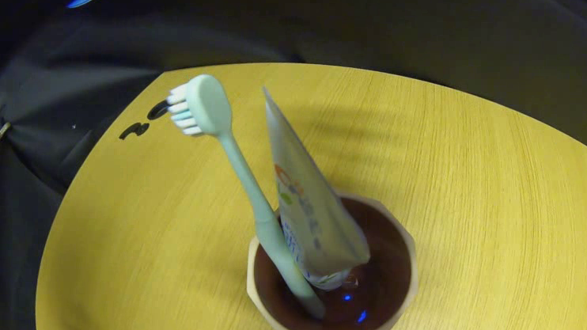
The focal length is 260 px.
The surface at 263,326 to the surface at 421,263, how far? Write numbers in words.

Six inches

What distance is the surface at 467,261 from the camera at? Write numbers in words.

Seven inches

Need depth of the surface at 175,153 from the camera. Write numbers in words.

Thirteen inches

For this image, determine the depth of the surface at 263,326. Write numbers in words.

Seven inches

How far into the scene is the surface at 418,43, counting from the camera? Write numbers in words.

Eleven inches

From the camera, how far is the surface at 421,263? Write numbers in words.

Seven inches

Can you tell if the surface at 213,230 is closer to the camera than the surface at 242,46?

Yes

